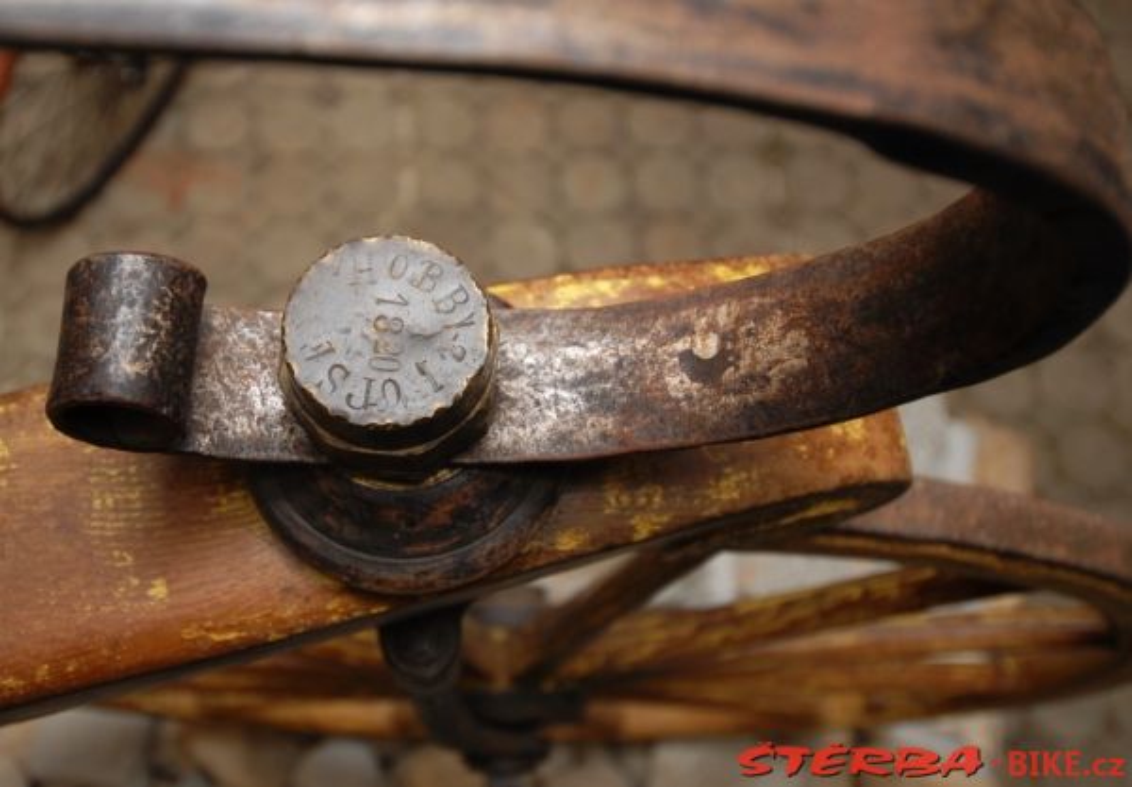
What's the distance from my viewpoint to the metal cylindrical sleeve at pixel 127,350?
Somewhere near 414mm.

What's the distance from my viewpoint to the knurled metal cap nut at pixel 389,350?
Somewhere near 424mm.

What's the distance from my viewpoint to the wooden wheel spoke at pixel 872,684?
Somewhere near 733mm.

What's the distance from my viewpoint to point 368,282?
Somewhere near 432mm.

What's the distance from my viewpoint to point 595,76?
Somewhere near 321mm.

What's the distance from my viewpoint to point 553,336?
Somewhere near 454mm.

